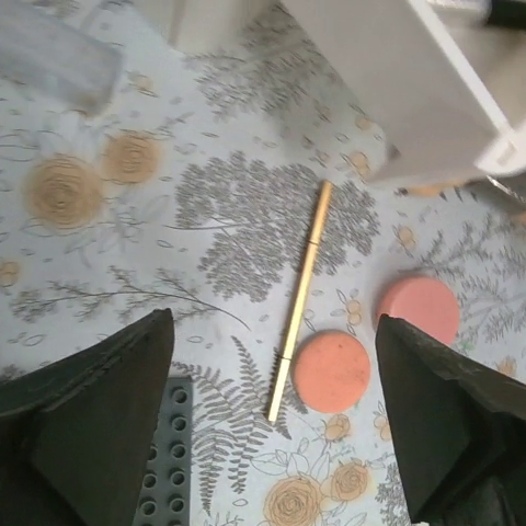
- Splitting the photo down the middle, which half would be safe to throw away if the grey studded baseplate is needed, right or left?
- right
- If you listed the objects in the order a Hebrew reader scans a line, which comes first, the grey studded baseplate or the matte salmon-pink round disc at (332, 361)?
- the matte salmon-pink round disc
